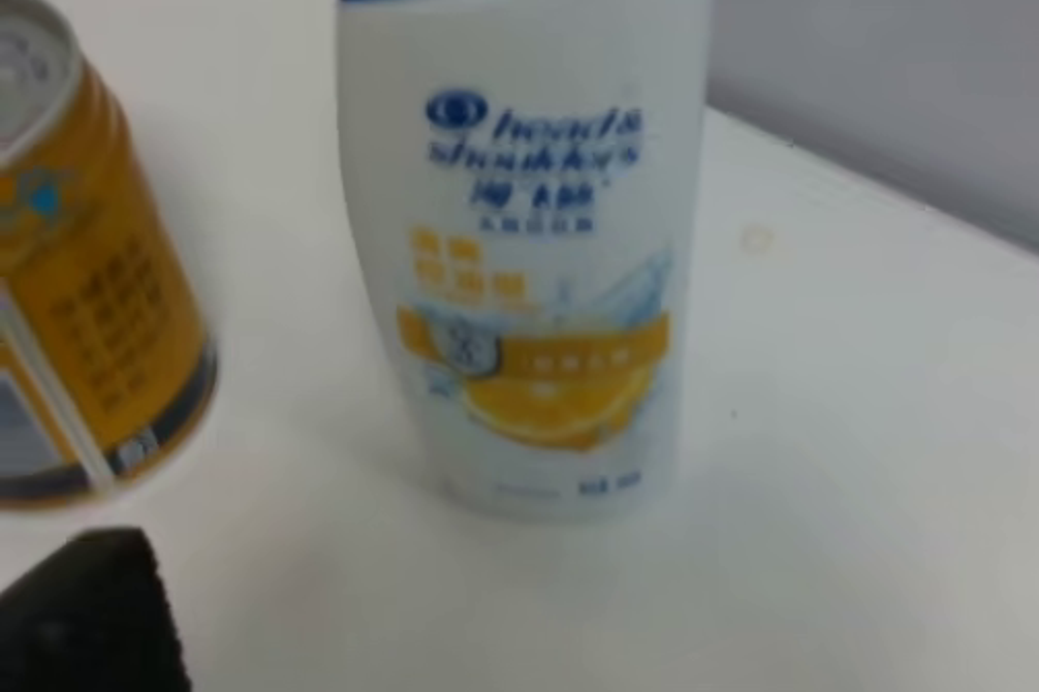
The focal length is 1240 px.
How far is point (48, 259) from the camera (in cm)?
22.1
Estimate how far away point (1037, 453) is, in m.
0.30
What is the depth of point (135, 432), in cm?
27.1
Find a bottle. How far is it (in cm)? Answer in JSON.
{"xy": [536, 207], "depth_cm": 19.4}
